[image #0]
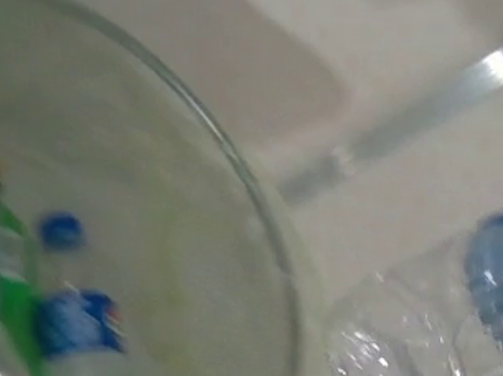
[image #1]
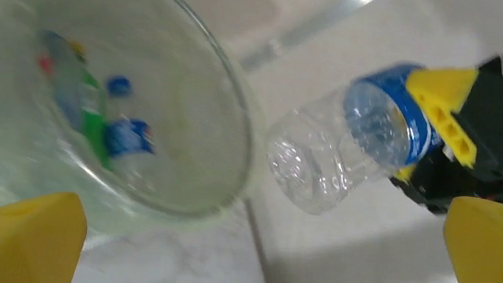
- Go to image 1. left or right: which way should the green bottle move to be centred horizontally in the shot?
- Right.
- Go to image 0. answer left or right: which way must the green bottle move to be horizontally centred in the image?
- Right.
